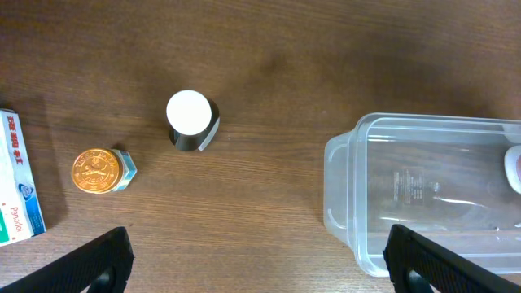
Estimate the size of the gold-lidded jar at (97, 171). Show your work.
Physical span ~ 3.8 cm
Edge pixels: (97, 148), (97, 193)
Span in the image = 193 - 148 = 45 px
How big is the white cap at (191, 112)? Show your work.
Physical span ~ 3.0 cm
Edge pixels: (166, 112), (211, 112)
Span in the image = 211 - 166 = 45 px
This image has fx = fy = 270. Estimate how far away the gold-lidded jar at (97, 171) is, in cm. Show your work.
Depth = focal length * physical span / span in the image = 270 * 3.8 / 45 = 22.8 cm
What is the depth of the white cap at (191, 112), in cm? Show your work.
Depth = focal length * physical span / span in the image = 270 * 3.0 / 45 = 18.0 cm
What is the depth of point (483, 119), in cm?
23.3
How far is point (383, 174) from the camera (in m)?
0.320
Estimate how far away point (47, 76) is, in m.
0.271
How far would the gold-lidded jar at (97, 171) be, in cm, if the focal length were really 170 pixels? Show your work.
Depth = focal length * physical span / span in the image = 170 * 3.8 / 45 = 14.4 cm
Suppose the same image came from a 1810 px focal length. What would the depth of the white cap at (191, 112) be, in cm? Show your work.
Depth = focal length * physical span / span in the image = 1810 * 3.0 / 45 = 120.7 cm
